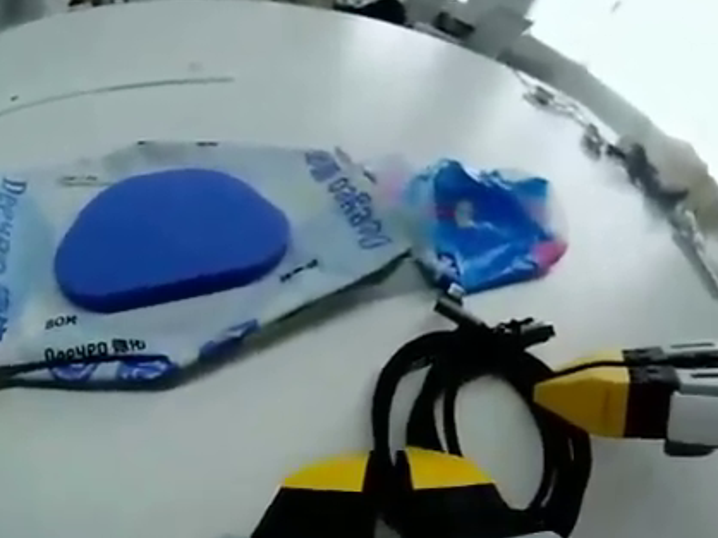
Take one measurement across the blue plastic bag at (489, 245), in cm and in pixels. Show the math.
Actual size ~ 7.1 cm
Opposite edges: (471, 171), (500, 286)
Size in the image = sqrt((500 - 471)**2 + (286 - 171)**2) = 119 px
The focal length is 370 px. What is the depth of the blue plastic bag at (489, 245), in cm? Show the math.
Depth = focal length * actual size / size in the image = 370 * 7.1 / 119 = 22.1 cm
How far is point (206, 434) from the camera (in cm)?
11.0
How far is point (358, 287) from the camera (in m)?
0.16
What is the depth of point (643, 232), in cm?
42.8
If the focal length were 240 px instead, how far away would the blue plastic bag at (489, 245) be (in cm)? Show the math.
Depth = focal length * actual size / size in the image = 240 * 7.1 / 119 = 14.3 cm
